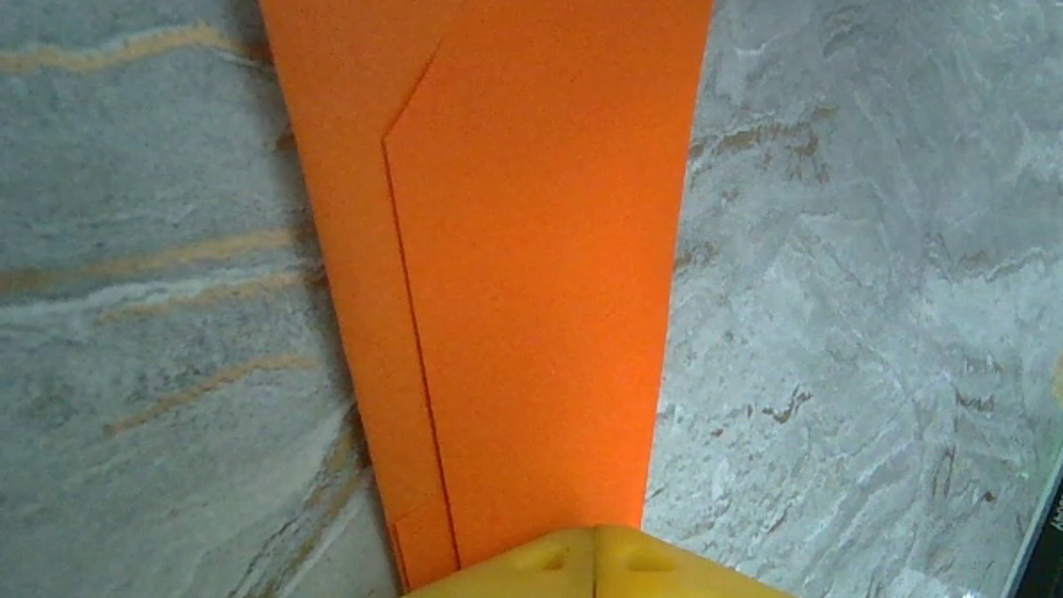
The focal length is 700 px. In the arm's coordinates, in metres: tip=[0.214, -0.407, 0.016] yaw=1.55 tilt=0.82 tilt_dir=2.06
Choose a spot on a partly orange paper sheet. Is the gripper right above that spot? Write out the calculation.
Partly orange paper sheet: at (488, 38)
Where the gripper would land: (569, 559)
Error right in the image ≈ -0.017 m
Error up in the image ≈ 0.065 m
Image right, in the arm's axes = (cos(yaw), sin(yaw)) = (cos(1.55), sin(1.55)) = (0.021, 1.000)
Image up, in the arm's axes = (-sin(yaw), cos(yaw)) = (-1.000, 0.021)
Move = error right × image right + error up × image up = -0.017 × (0.021, 1.000) + 0.065 × (-1.000, 0.021) = (-0.065, -0.016) m
Goal = tip + move = (0.214, -0.407) + (-0.065, -0.016) = (0.149, -0.423) m
Distance to move = √((-0.065)² + (-0.016)²) = 0.067 m
Lined up (within 0.02 m)? 0.067 ≥ 0.02, so no
